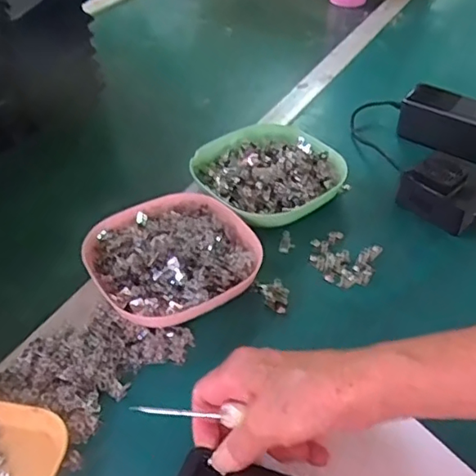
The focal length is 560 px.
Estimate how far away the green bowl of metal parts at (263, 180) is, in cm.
58.2
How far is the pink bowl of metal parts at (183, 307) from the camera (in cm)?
48.1
